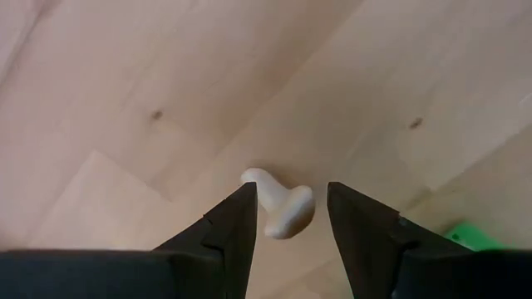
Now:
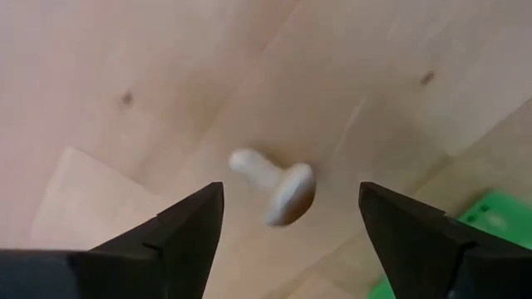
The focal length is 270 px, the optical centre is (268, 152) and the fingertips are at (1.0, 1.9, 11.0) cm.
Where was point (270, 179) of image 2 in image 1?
[277, 197]
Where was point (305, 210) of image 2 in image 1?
[305, 227]
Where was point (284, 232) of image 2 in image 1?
[282, 245]
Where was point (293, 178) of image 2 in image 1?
[297, 198]
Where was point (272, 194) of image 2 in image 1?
[278, 210]
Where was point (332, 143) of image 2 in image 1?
[332, 170]
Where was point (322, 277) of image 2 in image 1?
[309, 287]
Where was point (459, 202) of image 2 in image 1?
[435, 229]
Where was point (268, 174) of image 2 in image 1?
[276, 192]
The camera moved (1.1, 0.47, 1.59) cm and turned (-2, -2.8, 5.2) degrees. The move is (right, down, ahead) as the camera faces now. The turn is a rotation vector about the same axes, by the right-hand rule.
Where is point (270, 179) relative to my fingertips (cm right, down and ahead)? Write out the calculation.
Same point in image 1: (277, 197)
Lens distortion: small
Corrected for the turn = (277, 197) rotated by (2, 2.8, -5.2) degrees = (294, 186)
Parallax in x = 294 - 270 = 24 px
Pixels from centre = 294 - 268 = 26 px
Depth = (focal length * move right - pixels from centre * move ahead) / parallax = (270 * 1.1 - 26 * 1.59) / 24 = (297 - 41.34) / 24 = 255.66 / 24 = 10.7 cm
Right of the camera = (x - centre x) * depth / focal length = (270 - 268) * 10.7 / 270 = 0.1 cm
Down from the camera = (y - centre y) * depth / focal length = (179 - 152) * 10.7 / 270 = 1.1 cm
Offset = (right, down, depth) - fingertips = (0.1, 1.1, 10.7) - (1.0, 1.9, 11.0) = (-0.9, -0.8, -0.3) cm
Between the fingers? yes
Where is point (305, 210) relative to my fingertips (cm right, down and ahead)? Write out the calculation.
Same point in image 1: (305, 227)
Lens distortion: small
Corrected for the turn = (305, 227) rotated by (2, 2.8, -5.2) degrees = (324, 213)
Parallax in x = 324 - 305 = 19 px
Pixels from centre = 324 - 268 = 56 px
Depth = (focal length * move right - pixels from centre * move ahead) / parallax = (270 * 1.1 - 56 * 1.59) / 19 = (297 - 89.04) / 19 = 207.96 / 19 = 10.9 cm
Right of the camera = (x - centre x) * depth / focal length = (305 - 268) * 10.9 / 270 = 1.5 cm
Down from the camera = (y - centre y) * depth / focal length = (210 - 152) * 10.9 / 270 = 2.3 cm
Offset = (right, down, depth) - fingertips = (1.5, 2.3, 10.9) - (1.0, 1.9, 11.0) = (0.5, 0.4, -0.1) cm
Between the fingers? yes
